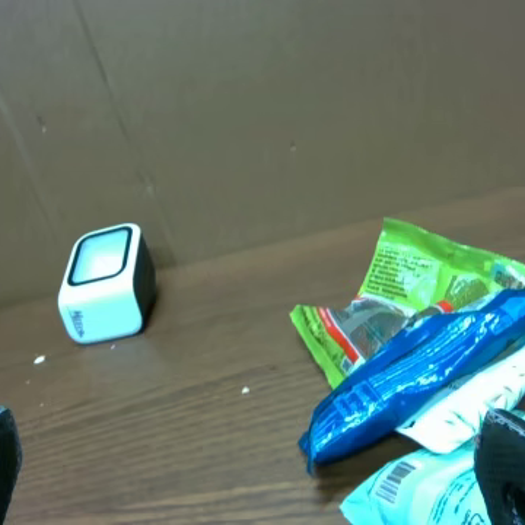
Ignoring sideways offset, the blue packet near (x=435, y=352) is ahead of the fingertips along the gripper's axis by 16.8 centimeters.
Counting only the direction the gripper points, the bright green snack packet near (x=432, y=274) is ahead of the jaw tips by 27.4 centimeters.
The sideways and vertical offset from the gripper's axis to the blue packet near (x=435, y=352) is 11.5 centimeters to the right and 10.0 centimeters down.
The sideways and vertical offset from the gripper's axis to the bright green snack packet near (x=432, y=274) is 15.0 centimeters to the right and 9.9 centimeters down.
